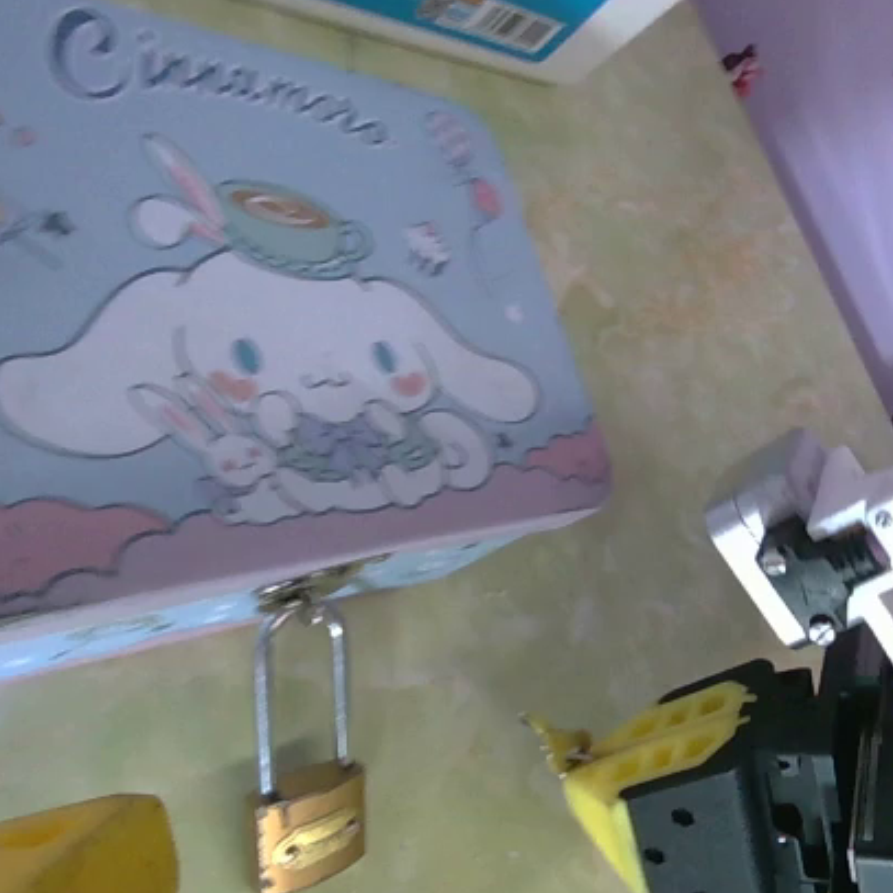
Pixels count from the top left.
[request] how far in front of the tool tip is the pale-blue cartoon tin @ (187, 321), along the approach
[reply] 9.8 cm
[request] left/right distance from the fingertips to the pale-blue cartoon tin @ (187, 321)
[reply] Left: 7.7 cm
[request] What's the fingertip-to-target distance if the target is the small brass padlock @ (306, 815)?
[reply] 13.6 cm
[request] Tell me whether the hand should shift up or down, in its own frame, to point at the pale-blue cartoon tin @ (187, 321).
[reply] Up
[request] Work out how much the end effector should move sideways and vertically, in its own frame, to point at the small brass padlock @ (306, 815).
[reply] Left: 6.4 cm, then down: 9.2 cm
